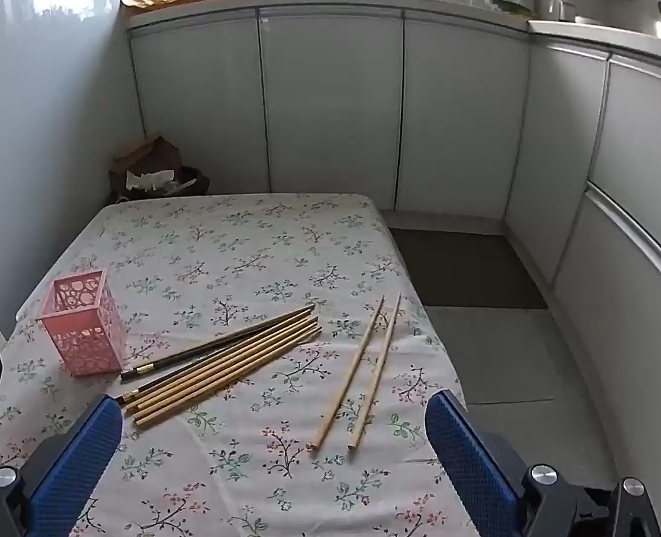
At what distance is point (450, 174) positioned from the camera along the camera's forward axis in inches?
44.34

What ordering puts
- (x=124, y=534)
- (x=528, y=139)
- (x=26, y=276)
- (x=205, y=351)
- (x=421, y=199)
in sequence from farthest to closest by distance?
(x=421, y=199) > (x=528, y=139) > (x=26, y=276) > (x=205, y=351) > (x=124, y=534)

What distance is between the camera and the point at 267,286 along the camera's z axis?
0.51m

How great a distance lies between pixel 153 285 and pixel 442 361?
40.9 centimetres

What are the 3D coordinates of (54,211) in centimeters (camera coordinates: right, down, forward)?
(-59.7, -14.0, 64.9)

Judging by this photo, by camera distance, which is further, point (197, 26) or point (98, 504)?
point (197, 26)

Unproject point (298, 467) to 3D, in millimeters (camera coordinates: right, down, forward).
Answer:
(-24, 176, 296)

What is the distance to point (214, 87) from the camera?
3.183 feet

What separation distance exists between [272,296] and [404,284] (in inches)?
7.41

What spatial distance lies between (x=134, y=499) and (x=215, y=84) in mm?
1048

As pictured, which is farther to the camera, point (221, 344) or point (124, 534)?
point (221, 344)

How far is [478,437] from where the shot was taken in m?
0.08

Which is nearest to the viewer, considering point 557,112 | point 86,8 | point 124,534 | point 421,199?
point 124,534

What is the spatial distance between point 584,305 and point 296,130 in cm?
91.4

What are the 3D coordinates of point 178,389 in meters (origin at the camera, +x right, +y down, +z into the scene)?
(-0.158, 0.127, 0.354)

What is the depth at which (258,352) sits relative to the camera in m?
0.41

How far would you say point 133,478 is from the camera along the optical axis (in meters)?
0.27

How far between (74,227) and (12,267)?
0.23 m

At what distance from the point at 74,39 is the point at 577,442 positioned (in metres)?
1.48

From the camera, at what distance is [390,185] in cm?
115.7

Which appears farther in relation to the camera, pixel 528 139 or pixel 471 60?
pixel 528 139

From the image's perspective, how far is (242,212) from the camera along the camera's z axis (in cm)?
67.9

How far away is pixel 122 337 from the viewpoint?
397 mm
